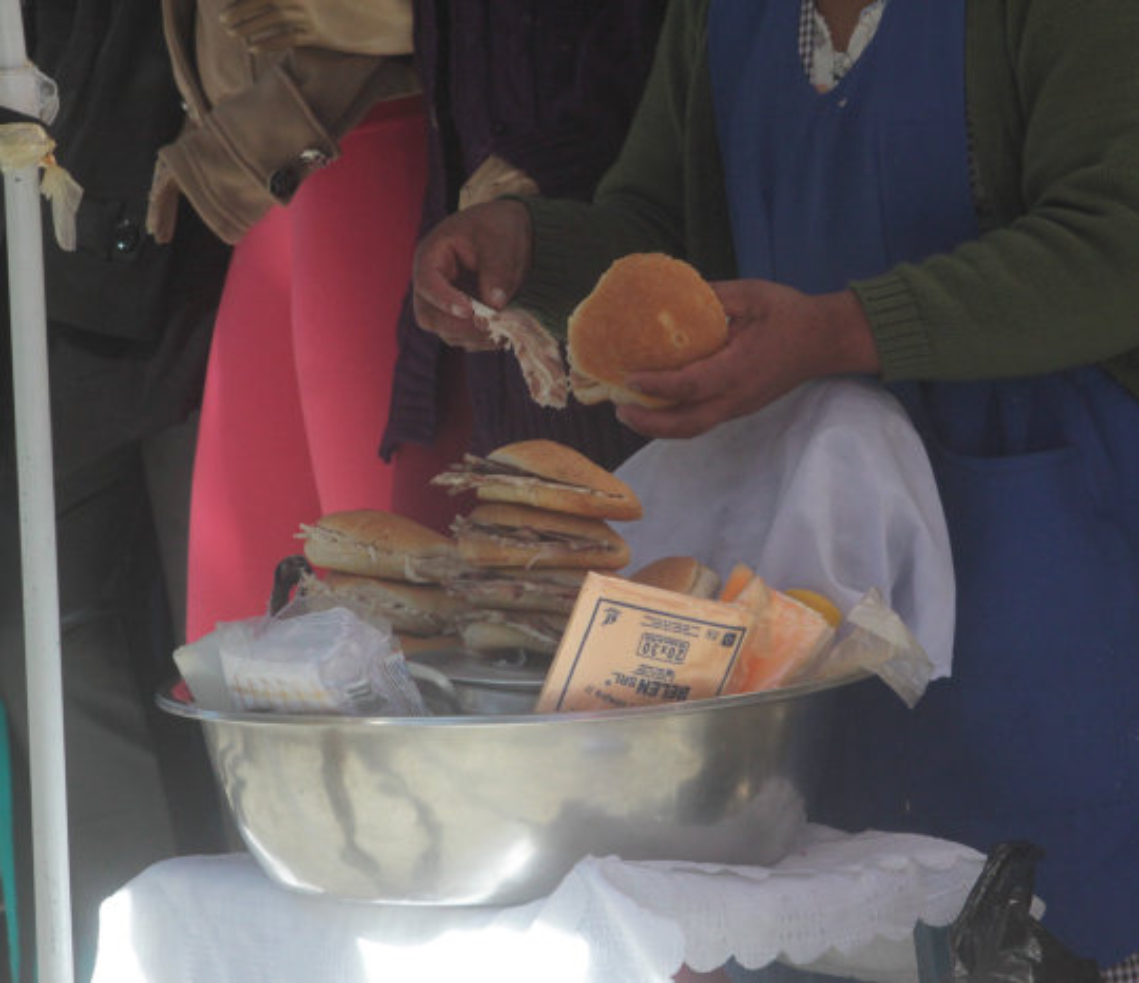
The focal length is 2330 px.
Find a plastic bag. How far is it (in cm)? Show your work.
Position in the image: (302, 667)
Endpoints: (176, 659), (410, 676)
Apparent size = √((410 - 176)² + (676 - 659)²) = 235 px
Actual size ≈ 15.3 cm
Distance from the camera = focal length × actual size / apparent size = 2330 × 15.3 / 235 = 151.7 cm
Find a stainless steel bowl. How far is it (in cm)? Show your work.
Position in the image: (513, 792)
Endpoints: (235, 811), (817, 773)
Apparent size = √((817 - 235)² + (811 - 773)²) = 583 px
Actual size ≈ 37.6 cm
Distance from the camera = focal length × actual size / apparent size = 2330 × 37.6 / 583 = 150.3 cm
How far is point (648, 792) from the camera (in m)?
1.50
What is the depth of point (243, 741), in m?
1.53
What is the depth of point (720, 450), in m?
1.83
